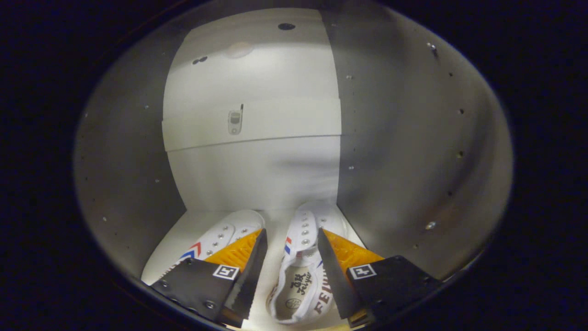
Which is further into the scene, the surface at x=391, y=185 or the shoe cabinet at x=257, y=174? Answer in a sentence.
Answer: In this photo, of the surface at x=391, y=185 and the shoe cabinet at x=257, y=174, the more distant one is the shoe cabinet at x=257, y=174.
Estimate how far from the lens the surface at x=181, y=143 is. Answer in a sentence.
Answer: The camera sees the surface at x=181, y=143 at a depth of 0.216m.
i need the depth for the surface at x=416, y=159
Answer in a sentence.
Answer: The camera is separated from the surface at x=416, y=159 by 0.086m.
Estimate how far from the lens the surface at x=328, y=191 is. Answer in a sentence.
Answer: Relative to the camera, the surface at x=328, y=191 sits at a depth of 0.286m.
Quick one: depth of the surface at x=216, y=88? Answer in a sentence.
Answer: From the lens, the surface at x=216, y=88 is about 0.192m away.
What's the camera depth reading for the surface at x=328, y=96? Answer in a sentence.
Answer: The distance between the camera and the surface at x=328, y=96 comes out to 0.220m.
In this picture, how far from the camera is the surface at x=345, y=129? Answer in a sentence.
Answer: In this image, the depth of the surface at x=345, y=129 is roughly 0.222m.
